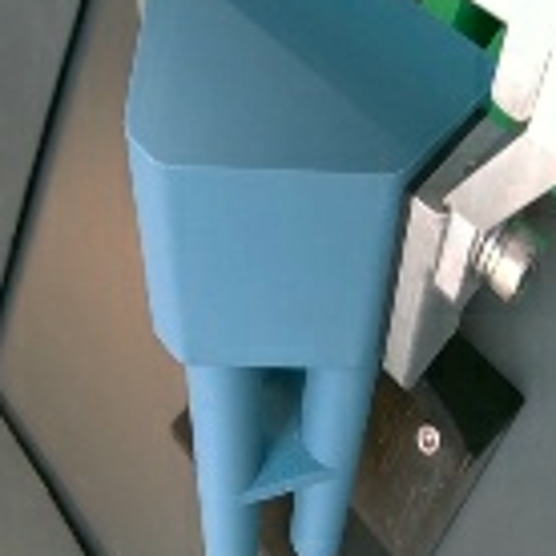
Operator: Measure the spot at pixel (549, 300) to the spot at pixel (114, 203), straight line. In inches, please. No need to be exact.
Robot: about 9in
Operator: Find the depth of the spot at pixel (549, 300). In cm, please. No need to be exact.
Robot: about 24cm
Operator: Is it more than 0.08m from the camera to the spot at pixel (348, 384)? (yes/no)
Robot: yes
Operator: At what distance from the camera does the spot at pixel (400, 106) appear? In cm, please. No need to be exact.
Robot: about 13cm
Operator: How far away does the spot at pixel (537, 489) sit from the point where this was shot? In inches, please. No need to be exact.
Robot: about 10in
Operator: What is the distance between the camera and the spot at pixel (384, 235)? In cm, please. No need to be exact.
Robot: about 12cm
